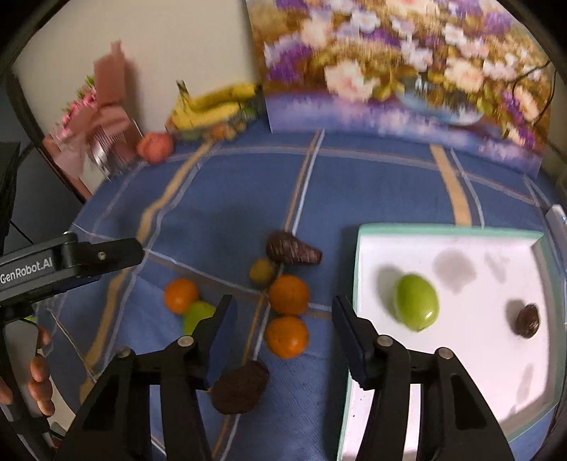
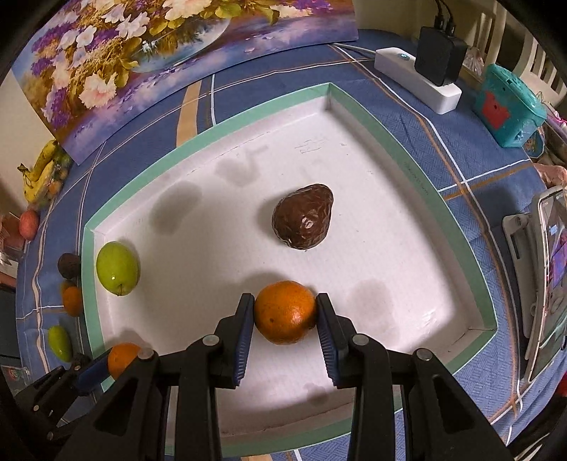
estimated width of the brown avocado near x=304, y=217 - 33 mm
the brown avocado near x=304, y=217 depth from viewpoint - 114 mm
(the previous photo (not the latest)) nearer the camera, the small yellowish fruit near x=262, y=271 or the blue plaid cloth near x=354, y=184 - the small yellowish fruit
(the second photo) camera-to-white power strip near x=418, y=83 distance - 152 mm
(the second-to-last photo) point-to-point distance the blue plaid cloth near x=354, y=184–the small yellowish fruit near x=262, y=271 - 153 mm
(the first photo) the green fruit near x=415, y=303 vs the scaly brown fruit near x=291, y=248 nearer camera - the green fruit
